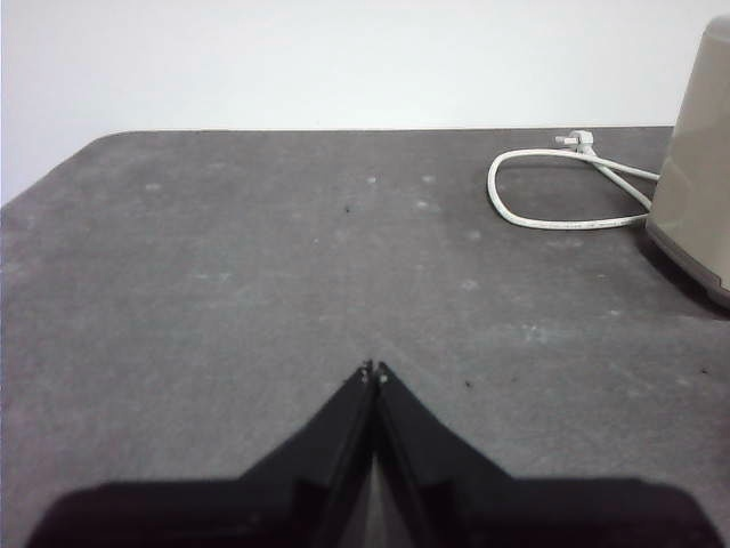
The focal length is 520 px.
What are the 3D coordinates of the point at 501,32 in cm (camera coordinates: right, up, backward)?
(17.0, 32.2, -69.3)

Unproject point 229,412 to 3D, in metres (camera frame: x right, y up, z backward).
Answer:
(-0.080, -0.077, -0.291)

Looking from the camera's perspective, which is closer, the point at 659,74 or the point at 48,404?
the point at 48,404

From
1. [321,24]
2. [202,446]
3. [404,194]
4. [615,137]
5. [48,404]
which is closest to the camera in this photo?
[202,446]

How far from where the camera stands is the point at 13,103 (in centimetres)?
69.4

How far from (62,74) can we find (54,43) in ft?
0.124

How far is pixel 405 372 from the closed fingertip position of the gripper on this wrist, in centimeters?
19.0

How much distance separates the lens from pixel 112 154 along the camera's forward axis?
652 mm

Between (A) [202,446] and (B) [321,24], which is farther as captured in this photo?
(B) [321,24]

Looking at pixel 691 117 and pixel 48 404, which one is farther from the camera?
pixel 691 117

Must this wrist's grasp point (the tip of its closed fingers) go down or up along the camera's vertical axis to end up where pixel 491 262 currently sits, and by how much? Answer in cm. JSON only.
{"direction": "up", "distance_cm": 3.8}

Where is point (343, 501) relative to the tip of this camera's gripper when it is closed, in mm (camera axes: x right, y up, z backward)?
(-5, -10, 47)

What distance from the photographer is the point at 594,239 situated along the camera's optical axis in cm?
46.8

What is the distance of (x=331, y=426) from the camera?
0.095m

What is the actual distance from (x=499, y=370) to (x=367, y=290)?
0.398 ft

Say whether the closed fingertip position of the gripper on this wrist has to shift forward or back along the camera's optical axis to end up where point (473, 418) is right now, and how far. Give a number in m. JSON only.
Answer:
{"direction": "forward", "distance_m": 0.155}

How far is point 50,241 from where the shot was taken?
1.499ft

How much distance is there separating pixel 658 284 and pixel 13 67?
78.9 centimetres

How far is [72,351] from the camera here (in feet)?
1.098

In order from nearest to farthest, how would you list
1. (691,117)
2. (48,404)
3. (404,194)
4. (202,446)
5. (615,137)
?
(202,446), (48,404), (691,117), (404,194), (615,137)

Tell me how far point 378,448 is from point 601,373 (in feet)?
0.818

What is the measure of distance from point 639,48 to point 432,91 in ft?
0.945

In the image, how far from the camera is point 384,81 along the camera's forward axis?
0.716m

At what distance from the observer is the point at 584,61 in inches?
28.33

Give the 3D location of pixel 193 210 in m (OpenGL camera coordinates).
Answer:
(-0.179, 0.064, -0.516)

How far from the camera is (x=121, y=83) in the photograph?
694mm

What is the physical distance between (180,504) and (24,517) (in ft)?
0.807
